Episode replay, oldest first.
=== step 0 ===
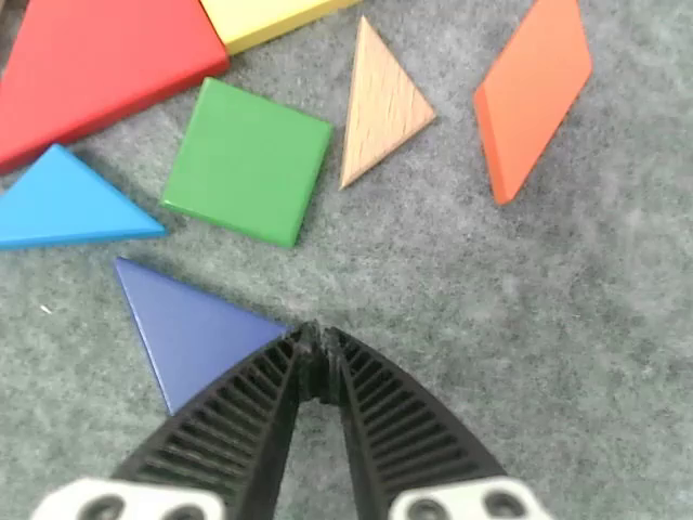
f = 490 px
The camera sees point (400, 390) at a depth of 9.5 centimetres.
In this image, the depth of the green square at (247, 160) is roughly 12.7 centimetres.
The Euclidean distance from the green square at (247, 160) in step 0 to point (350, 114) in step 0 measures 3.1 centimetres.
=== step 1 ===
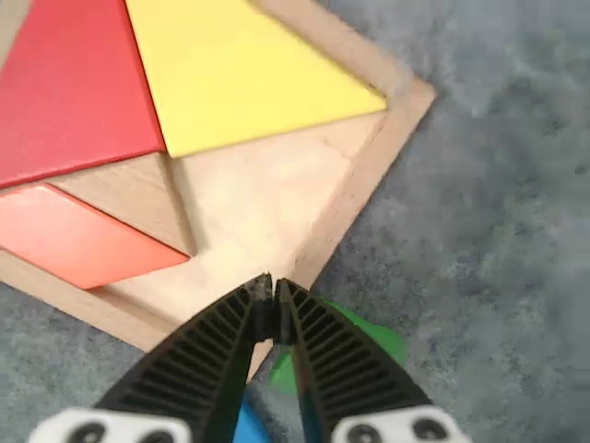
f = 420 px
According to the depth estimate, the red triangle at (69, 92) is 12.3 centimetres from the camera.
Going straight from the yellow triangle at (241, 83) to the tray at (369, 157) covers 4.6 centimetres.
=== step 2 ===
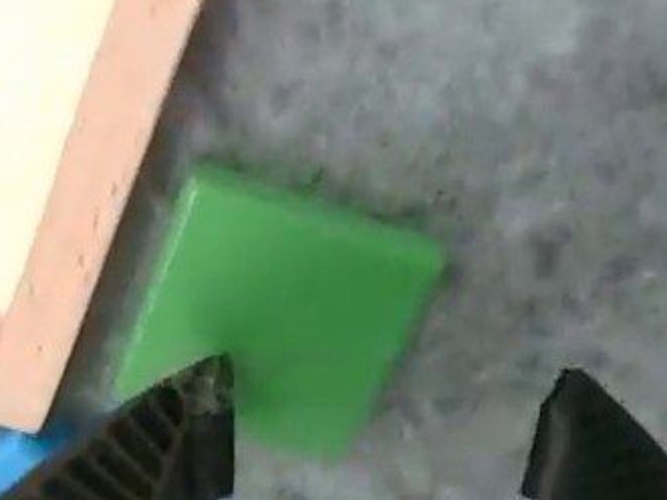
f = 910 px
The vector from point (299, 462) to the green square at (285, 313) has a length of 3.2 centimetres.
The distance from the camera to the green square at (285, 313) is 12.0 centimetres.
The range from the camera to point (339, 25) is 11.5 centimetres.
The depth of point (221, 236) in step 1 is 14.4 centimetres.
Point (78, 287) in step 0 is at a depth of 12.8 centimetres.
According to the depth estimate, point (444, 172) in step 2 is 12.4 centimetres from the camera.
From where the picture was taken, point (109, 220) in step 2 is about 11.4 centimetres away.
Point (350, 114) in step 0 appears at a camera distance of 13.5 centimetres.
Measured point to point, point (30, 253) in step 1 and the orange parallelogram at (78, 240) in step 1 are 1.6 centimetres apart.
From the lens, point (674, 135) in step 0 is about 15.8 centimetres away.
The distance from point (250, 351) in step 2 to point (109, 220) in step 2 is 2.6 centimetres.
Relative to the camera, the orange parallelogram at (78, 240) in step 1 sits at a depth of 13.3 centimetres.
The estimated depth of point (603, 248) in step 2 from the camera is 12.9 centimetres.
